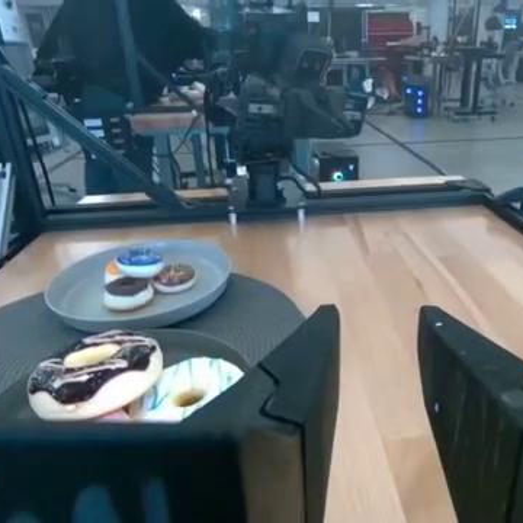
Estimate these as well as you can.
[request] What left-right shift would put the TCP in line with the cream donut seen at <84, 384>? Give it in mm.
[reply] 160mm to the left to line up with the cream donut seen at <84, 384>.
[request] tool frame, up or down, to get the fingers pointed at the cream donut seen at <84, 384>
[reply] In the gripper's frame, pointing straight at the cream donut seen at <84, 384> requires the gripper to move down.
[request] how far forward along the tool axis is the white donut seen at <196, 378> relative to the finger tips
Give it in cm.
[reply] Approx. 19.0cm.
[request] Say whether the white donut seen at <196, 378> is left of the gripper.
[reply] Yes.
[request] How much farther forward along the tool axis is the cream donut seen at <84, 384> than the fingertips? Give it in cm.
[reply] Something like 14.0cm.
